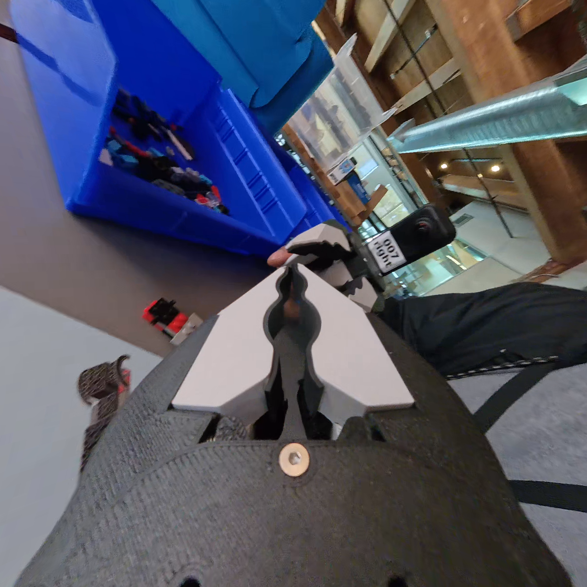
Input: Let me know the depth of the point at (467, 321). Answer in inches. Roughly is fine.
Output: 14 in
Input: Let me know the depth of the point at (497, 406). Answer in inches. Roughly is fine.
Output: 11 in
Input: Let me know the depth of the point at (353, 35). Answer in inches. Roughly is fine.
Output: 49 in
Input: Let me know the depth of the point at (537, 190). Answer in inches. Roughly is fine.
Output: 120 in
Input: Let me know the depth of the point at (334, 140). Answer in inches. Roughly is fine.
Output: 60 in
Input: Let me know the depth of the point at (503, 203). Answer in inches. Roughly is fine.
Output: 175 in
